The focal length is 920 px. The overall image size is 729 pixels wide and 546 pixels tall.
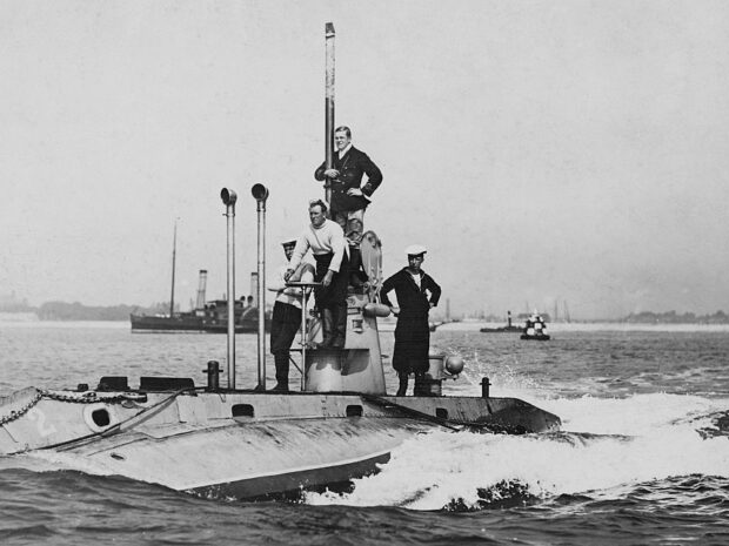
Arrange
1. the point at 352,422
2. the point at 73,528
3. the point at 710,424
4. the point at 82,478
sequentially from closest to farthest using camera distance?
the point at 73,528 → the point at 82,478 → the point at 352,422 → the point at 710,424

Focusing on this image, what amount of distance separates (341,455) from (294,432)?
0.68 m

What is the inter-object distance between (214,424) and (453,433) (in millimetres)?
3480

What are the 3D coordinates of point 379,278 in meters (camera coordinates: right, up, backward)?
(0.23, -0.09, -14.61)

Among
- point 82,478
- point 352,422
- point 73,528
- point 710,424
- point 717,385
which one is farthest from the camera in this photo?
point 717,385

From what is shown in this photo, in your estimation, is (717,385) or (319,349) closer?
(319,349)

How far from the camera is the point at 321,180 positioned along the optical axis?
1436cm

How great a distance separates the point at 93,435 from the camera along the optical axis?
1113cm

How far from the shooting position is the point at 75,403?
37.1 ft

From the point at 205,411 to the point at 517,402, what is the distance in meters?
5.74

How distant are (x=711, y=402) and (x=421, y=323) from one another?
44.2 ft

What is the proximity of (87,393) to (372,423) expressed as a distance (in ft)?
12.5

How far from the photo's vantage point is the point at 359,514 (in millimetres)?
9875

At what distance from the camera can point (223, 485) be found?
10196mm

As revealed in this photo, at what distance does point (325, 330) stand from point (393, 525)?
15.0ft

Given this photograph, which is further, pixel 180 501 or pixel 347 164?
pixel 347 164

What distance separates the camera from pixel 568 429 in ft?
62.8

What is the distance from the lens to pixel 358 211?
14.4 m

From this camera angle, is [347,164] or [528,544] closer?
[528,544]

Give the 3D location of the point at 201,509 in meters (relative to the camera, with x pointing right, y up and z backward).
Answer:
(-1.69, -2.46, -9.52)

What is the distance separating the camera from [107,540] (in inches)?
326

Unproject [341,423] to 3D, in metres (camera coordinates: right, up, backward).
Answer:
(-0.31, -2.02, -12.32)

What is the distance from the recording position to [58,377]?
114ft
